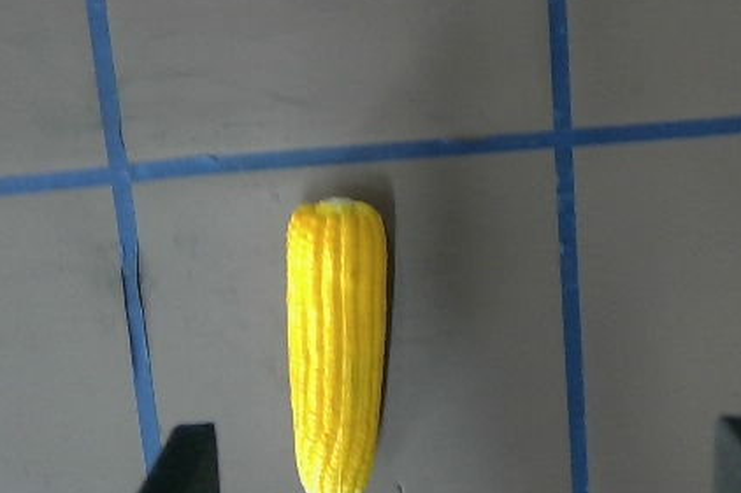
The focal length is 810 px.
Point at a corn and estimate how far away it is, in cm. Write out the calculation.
Position in the image: (334, 235)
Edge pixels: (290, 370), (383, 370)
Size in pixels = 383 - 290 = 93 px
Real size: about 4.9 cm
Distance from the camera = focal length * real size / size in pixels = 810 * 4.9 / 93 = 42.7 cm
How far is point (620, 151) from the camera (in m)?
0.442
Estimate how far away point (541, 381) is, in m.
0.460
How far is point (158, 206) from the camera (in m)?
0.443
